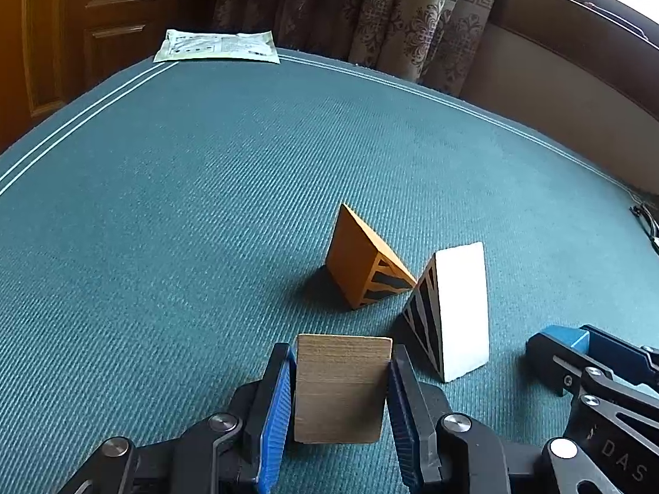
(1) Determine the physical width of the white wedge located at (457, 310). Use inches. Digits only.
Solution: 1.6
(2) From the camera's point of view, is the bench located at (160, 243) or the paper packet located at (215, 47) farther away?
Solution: paper packet
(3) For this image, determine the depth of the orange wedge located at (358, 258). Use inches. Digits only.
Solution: 5.9
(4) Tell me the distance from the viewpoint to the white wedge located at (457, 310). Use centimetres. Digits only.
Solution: 14.7
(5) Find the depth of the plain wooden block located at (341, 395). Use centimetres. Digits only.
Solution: 10.9
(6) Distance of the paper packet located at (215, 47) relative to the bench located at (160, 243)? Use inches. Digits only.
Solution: 12.4
